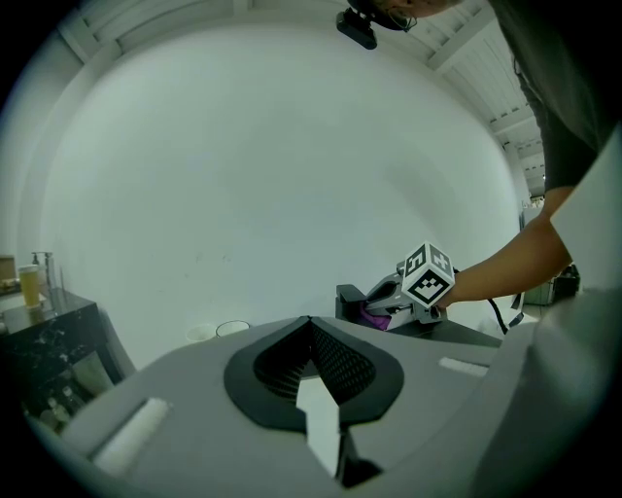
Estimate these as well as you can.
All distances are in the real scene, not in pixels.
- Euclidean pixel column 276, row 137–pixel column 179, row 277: 0.451 m
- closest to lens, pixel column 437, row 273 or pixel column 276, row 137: pixel column 437, row 273
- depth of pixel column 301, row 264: 0.361 m
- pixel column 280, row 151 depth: 0.342 m
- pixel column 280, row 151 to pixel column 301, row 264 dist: 0.301 m
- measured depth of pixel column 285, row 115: 0.340 m
